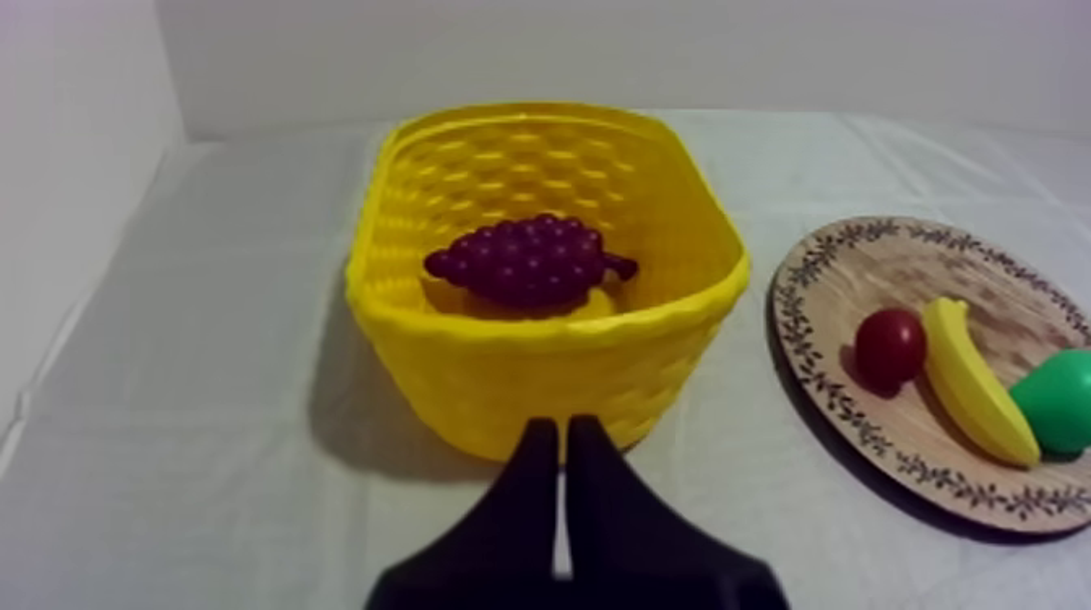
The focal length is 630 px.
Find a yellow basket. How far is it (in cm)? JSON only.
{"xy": [536, 365], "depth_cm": 26.2}
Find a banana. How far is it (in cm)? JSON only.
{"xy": [971, 385], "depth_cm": 32.8}
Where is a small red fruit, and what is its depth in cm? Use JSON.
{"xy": [890, 347], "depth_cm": 34.9}
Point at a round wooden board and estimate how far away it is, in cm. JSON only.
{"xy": [843, 398], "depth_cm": 35.5}
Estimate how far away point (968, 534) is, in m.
0.286
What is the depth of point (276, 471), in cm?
32.3
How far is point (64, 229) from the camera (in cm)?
40.8
